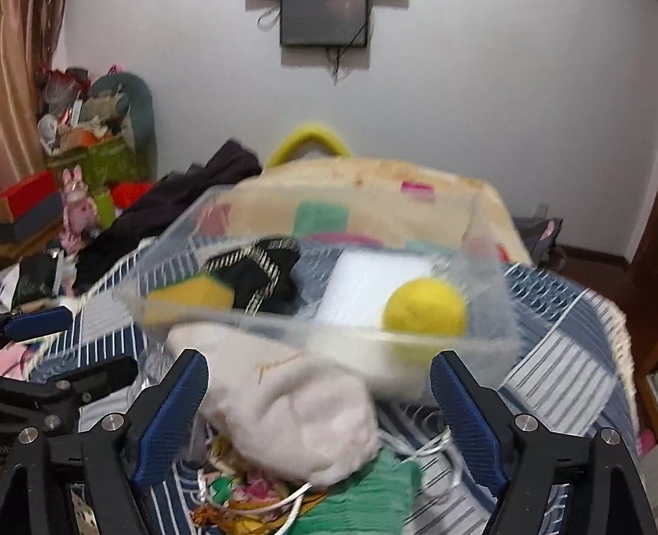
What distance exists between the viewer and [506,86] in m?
1.235

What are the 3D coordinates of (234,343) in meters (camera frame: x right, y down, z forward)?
(-0.044, 0.035, 0.145)

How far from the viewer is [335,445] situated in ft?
0.423

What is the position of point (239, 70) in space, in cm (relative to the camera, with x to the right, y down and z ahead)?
(-43.5, -97.9, 136.9)

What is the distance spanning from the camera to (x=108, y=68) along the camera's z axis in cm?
135.1

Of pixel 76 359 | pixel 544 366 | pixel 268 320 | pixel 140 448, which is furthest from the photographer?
pixel 76 359

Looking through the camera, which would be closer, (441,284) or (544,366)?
(441,284)

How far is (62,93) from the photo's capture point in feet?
4.015

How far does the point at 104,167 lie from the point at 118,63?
709 millimetres

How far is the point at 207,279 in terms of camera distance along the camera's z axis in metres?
0.210

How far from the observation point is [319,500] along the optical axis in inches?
4.77

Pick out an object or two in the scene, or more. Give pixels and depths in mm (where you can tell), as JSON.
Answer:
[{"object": "green knit cloth", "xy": [353, 529], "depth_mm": 110}, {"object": "clear plastic bin", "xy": [485, 344]}, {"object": "yellow-green sponge", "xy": [191, 298]}, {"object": "yellow ball", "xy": [425, 312], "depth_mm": 161}, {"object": "white foam block", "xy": [369, 285], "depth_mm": 238}, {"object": "white pouch", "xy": [300, 413], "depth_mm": 134}]

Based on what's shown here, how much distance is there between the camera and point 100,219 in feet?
3.019

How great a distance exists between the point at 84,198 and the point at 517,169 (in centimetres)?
193.4

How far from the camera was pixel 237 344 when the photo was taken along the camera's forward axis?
145 millimetres

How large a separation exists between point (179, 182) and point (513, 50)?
1.562m

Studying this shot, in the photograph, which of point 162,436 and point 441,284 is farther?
point 441,284

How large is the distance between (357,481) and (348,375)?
56mm
